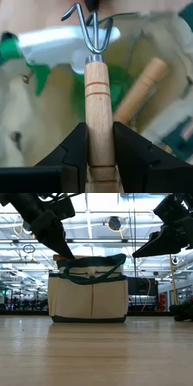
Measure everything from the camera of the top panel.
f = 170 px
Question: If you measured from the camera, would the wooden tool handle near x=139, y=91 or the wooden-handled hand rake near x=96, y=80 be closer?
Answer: The wooden-handled hand rake is in front.

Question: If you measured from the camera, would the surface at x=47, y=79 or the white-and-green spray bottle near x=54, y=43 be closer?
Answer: The white-and-green spray bottle near x=54, y=43 is in front.

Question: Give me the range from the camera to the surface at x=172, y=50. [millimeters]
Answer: It's 155 mm away.

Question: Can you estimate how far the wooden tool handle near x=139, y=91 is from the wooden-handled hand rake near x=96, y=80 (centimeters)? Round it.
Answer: Estimated: 6 cm.

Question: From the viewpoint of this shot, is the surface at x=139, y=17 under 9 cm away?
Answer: no

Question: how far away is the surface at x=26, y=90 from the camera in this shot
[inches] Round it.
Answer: Estimated at 7 in.

